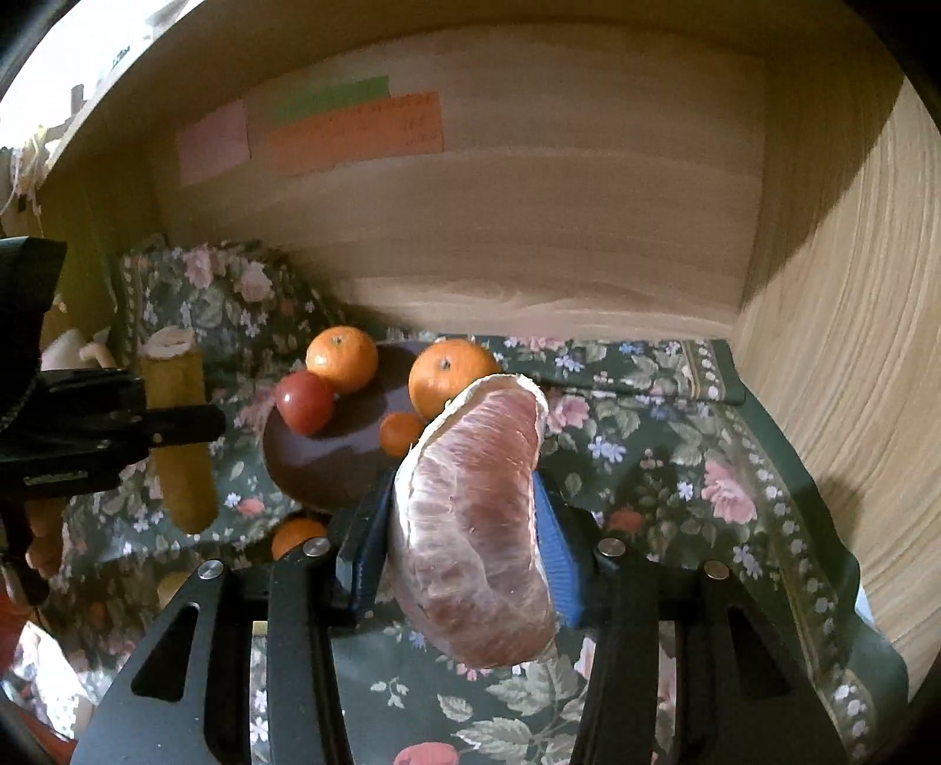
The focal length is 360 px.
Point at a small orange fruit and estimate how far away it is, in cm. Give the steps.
Location: (401, 432)
Endpoints: (383, 449), (413, 413)
Apparent size = √((413 − 383)² + (449 − 413)²) = 47 px
True size ≈ 3.3 cm
Depth = focal length × true size / apparent size = 360 × 3.3 / 47 = 25.3 cm
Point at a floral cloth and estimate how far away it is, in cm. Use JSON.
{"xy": [676, 471], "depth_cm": 22.8}
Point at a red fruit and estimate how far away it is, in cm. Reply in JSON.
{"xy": [304, 402], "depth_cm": 25.3}
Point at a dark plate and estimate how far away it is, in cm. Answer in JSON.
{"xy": [330, 464], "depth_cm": 25.4}
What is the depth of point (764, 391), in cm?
24.6
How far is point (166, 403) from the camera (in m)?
0.130
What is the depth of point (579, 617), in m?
0.063
